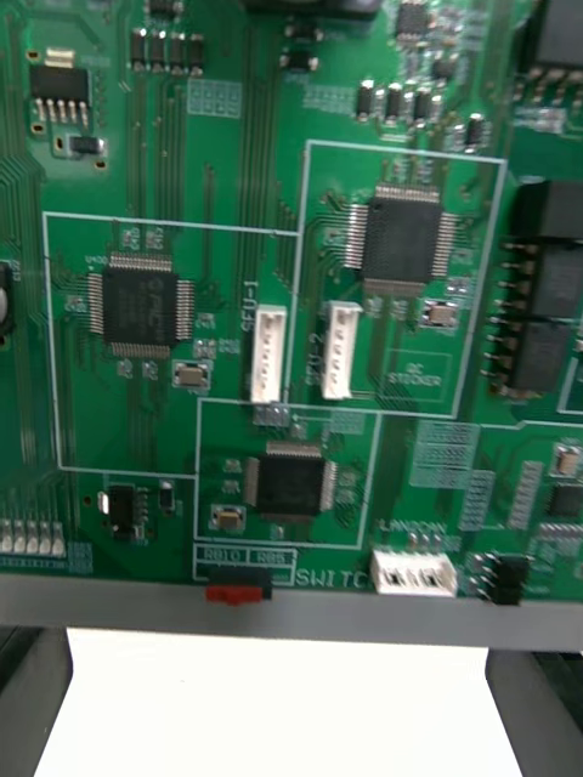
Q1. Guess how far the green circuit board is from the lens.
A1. around 6.4 cm

